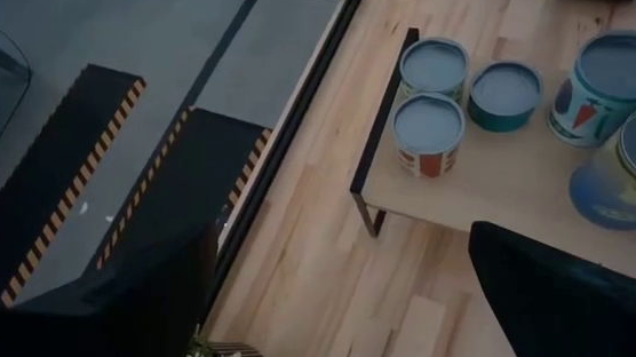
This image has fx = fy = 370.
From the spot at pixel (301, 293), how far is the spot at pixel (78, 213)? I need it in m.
I get 1.67 meters.

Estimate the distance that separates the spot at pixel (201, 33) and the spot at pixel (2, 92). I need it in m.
Close to 1.33 meters.

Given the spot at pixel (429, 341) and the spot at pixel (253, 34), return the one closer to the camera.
Looks like the spot at pixel (429, 341).

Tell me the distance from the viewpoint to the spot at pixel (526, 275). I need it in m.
Depth: 0.08 meters.

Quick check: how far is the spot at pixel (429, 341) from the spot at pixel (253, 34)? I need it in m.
It comes to 1.84 meters.

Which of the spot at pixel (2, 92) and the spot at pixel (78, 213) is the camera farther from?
The more distant is the spot at pixel (2, 92).

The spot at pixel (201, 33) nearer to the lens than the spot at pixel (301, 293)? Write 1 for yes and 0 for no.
0

